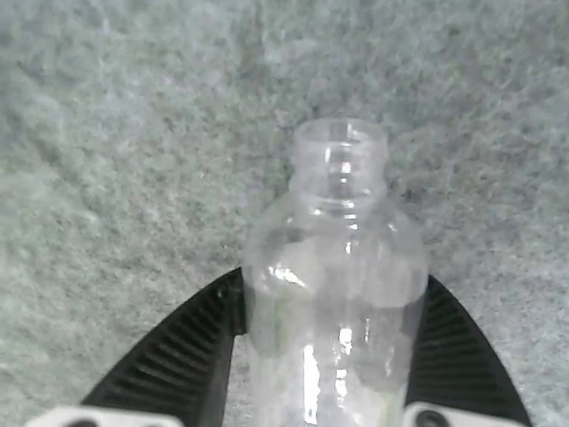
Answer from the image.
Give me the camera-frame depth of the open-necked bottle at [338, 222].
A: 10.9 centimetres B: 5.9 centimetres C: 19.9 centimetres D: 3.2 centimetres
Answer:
A
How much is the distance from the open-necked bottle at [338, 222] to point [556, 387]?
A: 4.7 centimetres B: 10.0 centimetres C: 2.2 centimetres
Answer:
B
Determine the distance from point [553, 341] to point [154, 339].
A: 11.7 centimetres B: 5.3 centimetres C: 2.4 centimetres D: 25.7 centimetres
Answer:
A
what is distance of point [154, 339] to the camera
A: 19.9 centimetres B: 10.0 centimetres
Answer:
B
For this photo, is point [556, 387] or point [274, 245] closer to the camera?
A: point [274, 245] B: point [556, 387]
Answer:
A
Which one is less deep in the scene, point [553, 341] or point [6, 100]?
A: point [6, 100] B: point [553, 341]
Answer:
A
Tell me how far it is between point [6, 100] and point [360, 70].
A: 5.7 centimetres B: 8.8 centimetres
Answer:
B
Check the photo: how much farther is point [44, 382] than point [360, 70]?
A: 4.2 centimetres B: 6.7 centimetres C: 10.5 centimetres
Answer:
B
